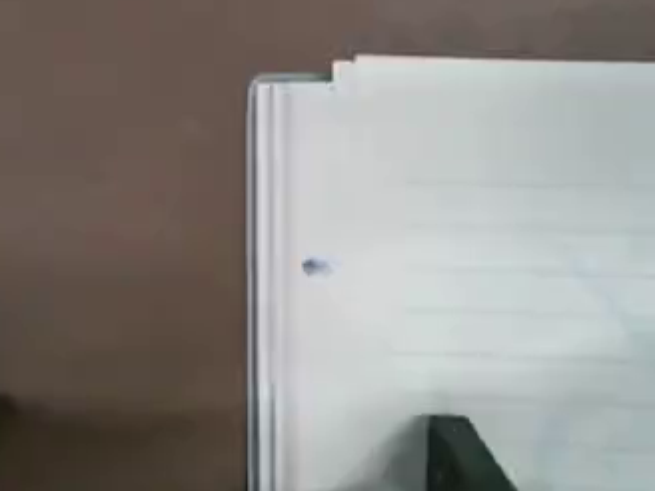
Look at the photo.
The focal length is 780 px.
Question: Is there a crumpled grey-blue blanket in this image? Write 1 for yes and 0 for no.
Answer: 0

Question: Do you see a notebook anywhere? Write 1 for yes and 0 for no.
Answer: 1

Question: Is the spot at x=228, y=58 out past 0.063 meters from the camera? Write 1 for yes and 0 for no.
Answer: 1

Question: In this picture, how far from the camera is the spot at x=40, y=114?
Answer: about 0.141 meters

